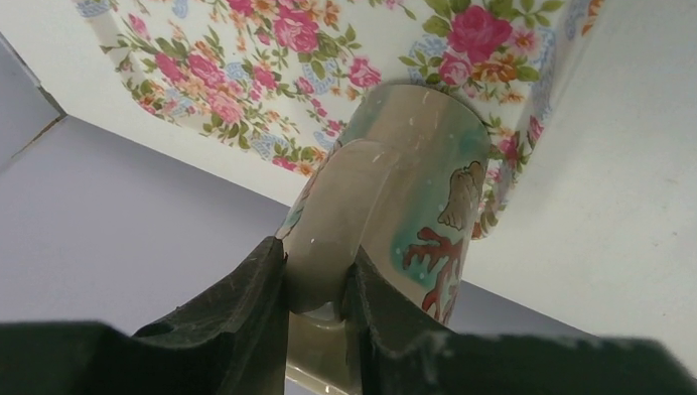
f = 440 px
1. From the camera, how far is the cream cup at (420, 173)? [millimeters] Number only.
170
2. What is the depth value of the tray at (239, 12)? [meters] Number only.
0.234
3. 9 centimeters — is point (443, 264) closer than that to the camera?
No
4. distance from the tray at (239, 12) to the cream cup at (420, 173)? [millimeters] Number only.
142
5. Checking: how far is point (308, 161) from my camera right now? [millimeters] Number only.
314
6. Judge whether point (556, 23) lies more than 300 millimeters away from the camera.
No
